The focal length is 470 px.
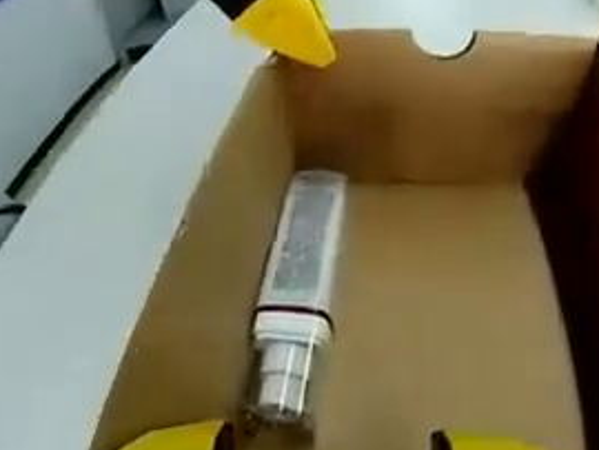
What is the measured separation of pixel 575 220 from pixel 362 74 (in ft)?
0.41

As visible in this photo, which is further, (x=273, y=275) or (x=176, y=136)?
(x=176, y=136)

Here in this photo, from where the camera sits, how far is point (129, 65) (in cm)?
232.7

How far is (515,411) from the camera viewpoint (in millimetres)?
153

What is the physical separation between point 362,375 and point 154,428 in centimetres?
9.3

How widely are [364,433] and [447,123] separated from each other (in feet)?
0.49

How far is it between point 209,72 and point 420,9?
9.21 inches

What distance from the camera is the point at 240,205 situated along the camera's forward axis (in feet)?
0.53

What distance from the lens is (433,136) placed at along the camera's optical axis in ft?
0.74

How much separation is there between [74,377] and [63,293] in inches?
2.17

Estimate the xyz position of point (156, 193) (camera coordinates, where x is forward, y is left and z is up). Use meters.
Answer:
(0.278, 0.088, 0.018)

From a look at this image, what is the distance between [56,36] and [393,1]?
72.50 inches

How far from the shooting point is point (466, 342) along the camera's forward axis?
0.584 feet

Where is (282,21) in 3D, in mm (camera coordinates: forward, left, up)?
(174, 7, 81)

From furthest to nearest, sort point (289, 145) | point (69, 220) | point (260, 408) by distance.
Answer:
point (69, 220), point (289, 145), point (260, 408)

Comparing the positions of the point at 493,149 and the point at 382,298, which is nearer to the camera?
the point at 382,298

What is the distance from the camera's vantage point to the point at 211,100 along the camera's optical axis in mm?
350

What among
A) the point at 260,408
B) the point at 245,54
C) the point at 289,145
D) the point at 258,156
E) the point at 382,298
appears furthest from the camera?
the point at 245,54

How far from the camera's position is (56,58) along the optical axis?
1785 mm

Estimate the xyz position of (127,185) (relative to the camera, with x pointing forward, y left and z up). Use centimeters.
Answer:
(28.9, 11.1, 2.5)

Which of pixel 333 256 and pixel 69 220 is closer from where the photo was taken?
pixel 333 256

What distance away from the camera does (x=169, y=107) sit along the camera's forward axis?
354 mm

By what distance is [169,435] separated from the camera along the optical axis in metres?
0.10
